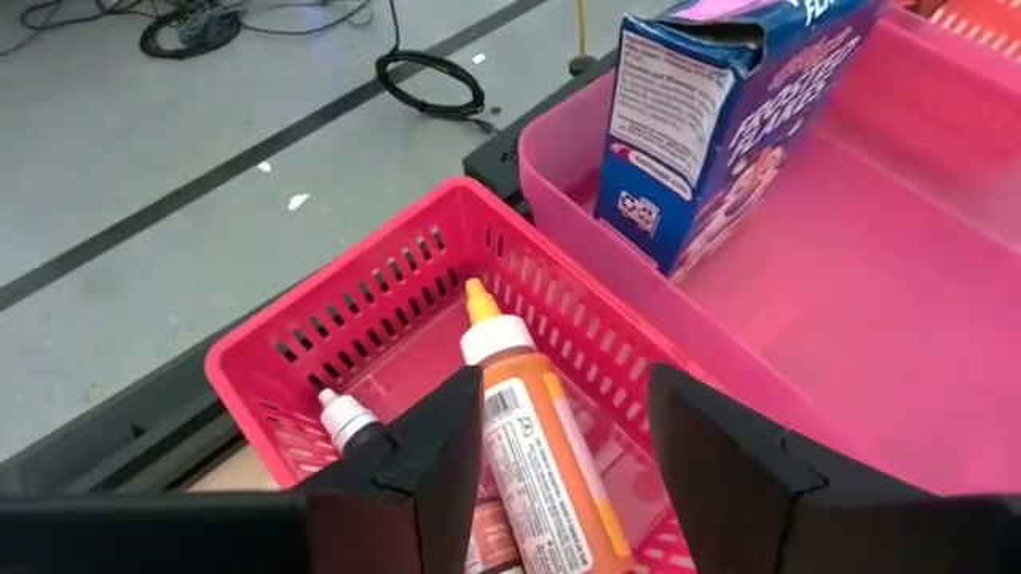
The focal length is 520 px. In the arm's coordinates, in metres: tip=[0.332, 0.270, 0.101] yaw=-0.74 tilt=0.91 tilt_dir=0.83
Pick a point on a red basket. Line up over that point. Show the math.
Red basket: at (385, 303)
Going straight down, the gripper lands at: (548, 462)
Offset right in the picture ≈ -0.062 m
Offset up in the picture ≈ 0.064 m
Picture right, in the arm's axes = (cos(yaw), sin(yaw)) = (cos(-0.74), sin(-0.74)) = (0.738, -0.674)
Picture up, in the arm's axes = (-sin(yaw), cos(yaw)) = (0.674, 0.738)
Move = offset right × picture right + offset up × picture up = -0.062 × (0.738, -0.674) + 0.064 × (0.674, 0.738) = (-0.003, 0.089) m
Target = tip + move = (0.332, 0.270) + (-0.003, 0.089) = (0.329, 0.359) m
Length of the move = √((-0.003)² + 0.089²) = 0.089 m
Lined up before the move (within 0.02 m)? 0.089 ≥ 0.02, so no
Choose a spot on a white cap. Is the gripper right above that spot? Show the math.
White cap: at (496, 338)
Going straight down, the gripper lands at: (548, 462)
Offset right in the picture ≈ -0.018 m
Offset up in the picture ≈ 0.045 m
Picture right, in the arm's axes = (cos(yaw), sin(yaw)) = (cos(-0.74), sin(-0.74)) = (0.738, -0.674)
Picture up, in the arm's axes = (-sin(yaw), cos(yaw)) = (0.674, 0.738)
Move = offset right × picture right + offset up × picture up = -0.018 × (0.738, -0.674) + 0.045 × (0.674, 0.738) = (0.017, 0.045) m
Target = tip + move = (0.332, 0.270) + (0.017, 0.045) = (0.349, 0.315) m
Length of the move = √(0.017² + 0.045²) = 0.048 m
Lined up (within 0.02 m)? 0.048 ≥ 0.02, so no
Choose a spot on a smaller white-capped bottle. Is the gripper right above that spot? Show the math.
Smaller white-capped bottle: at (343, 418)
Going straight down, the gripper lands at: (548, 462)
Offset right in the picture ≈ -0.075 m
Offset up in the picture ≈ 0.021 m
Picture right, in the arm's axes = (cos(yaw), sin(yaw)) = (cos(-0.74), sin(-0.74)) = (0.738, -0.674)
Picture up, in the arm's axes = (-sin(yaw), cos(yaw)) = (0.674, 0.738)
Move = offset right × picture right + offset up × picture up = -0.075 × (0.738, -0.674) + 0.021 × (0.674, 0.738) = (-0.041, 0.066) m
Target = tip + move = (0.332, 0.270) + (-0.041, 0.066) = (0.291, 0.336) m
Length of the move = √((-0.041)² + 0.066²) = 0.078 m
Lined up (within 0.02 m)? 0.078 ≥ 0.02, so no
